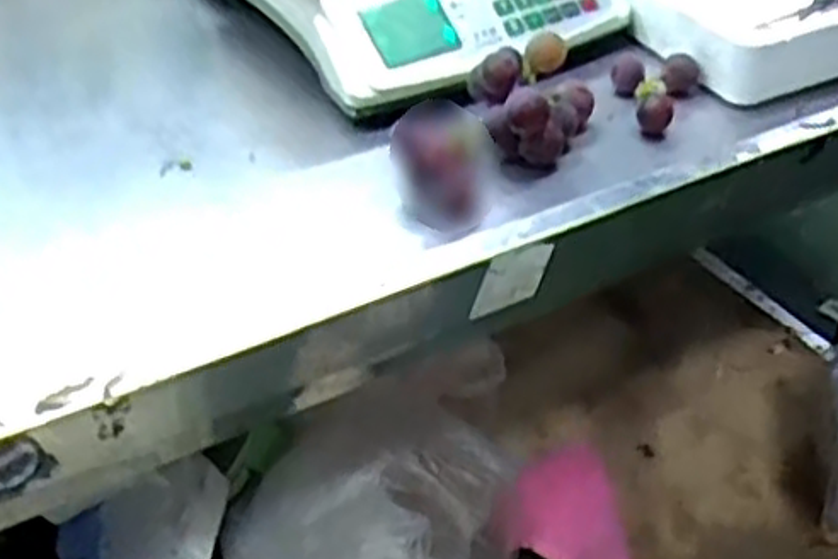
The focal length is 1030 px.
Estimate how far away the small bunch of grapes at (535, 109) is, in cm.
67.1
